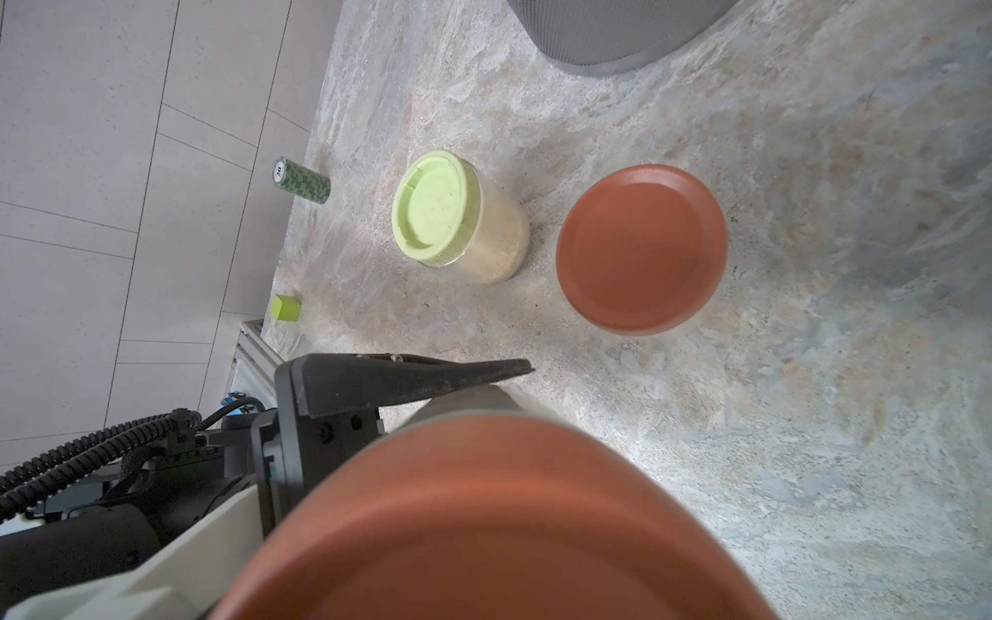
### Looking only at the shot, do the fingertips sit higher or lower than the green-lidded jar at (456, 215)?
Lower.

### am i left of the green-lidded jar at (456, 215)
Nope.

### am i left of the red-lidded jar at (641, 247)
Yep.

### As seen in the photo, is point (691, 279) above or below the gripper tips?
Above.

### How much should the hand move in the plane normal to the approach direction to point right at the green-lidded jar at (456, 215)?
20 mm to the left; 44 mm up.

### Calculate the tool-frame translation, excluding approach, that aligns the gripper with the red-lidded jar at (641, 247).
82 mm to the right; 43 mm up.

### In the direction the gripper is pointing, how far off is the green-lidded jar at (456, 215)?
197 mm.

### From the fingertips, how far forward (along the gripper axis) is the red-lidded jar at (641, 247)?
117 mm.

